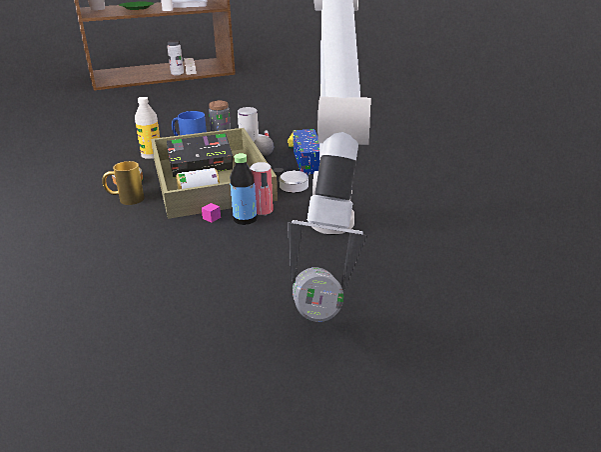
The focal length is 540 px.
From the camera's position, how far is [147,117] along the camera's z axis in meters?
1.72

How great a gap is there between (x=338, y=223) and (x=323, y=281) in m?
0.11

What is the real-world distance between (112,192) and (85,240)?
20.6cm

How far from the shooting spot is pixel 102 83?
2513 mm

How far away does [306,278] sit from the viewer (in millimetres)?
959

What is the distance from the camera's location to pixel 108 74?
104.18 inches

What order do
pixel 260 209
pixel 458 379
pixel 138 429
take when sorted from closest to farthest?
pixel 138 429 → pixel 458 379 → pixel 260 209

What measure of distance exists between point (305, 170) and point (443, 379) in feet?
2.85

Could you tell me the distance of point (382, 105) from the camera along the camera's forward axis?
2.23m

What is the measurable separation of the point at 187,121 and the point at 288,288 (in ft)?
2.79

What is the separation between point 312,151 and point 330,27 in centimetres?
57.9

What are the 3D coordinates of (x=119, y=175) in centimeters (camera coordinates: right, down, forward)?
(-48.5, -13.5, 147.1)

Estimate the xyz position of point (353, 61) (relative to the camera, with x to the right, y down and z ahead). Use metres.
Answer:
(0.103, -0.317, 1.042)

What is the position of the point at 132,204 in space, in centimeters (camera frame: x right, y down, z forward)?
(-46.4, -6.0, 151.5)

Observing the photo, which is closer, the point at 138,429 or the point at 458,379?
the point at 138,429

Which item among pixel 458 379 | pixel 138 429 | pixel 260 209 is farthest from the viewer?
pixel 260 209

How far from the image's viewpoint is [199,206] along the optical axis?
1.46 meters

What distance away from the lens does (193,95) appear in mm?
2378

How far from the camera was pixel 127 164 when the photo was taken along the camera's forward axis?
1520mm

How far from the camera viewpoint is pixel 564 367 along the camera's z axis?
958 millimetres

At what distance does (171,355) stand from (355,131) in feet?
1.73
